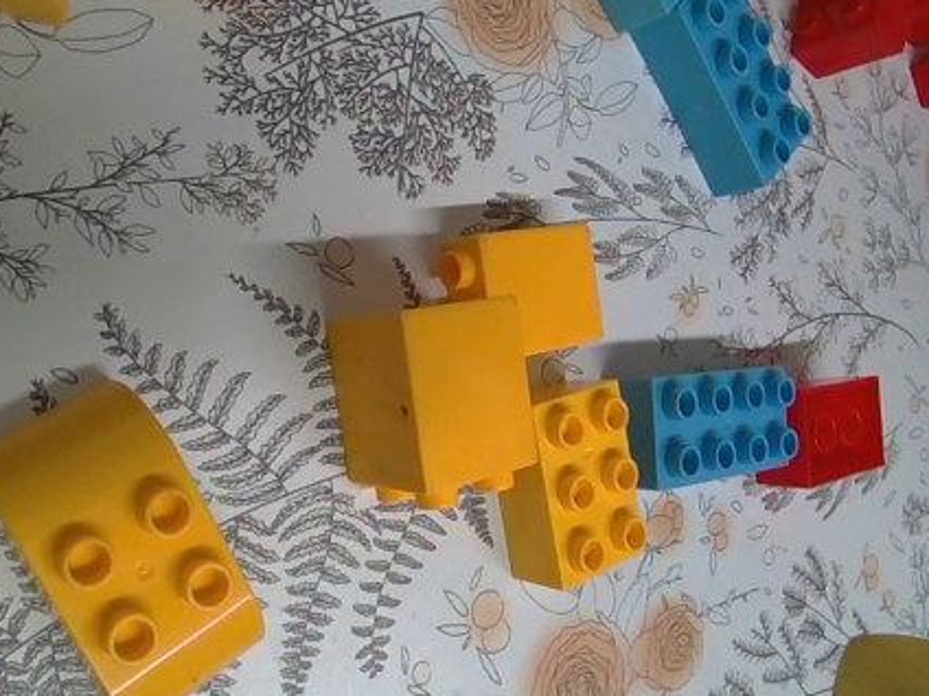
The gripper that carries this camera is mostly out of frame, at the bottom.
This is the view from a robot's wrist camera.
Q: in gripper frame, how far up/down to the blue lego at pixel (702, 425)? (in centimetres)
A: 5.0 cm down
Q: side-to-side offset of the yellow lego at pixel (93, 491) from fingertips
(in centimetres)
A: 5.6 cm left
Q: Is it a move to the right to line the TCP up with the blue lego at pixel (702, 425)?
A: Yes
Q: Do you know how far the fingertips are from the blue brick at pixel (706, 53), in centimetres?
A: 22.1 cm
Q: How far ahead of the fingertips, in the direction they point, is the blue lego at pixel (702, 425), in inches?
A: 5.7 in
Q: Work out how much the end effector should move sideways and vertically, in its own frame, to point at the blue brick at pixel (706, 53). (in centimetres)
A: 8.8 cm right; 4.6 cm up
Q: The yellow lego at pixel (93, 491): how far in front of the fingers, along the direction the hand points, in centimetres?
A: 5.6 cm
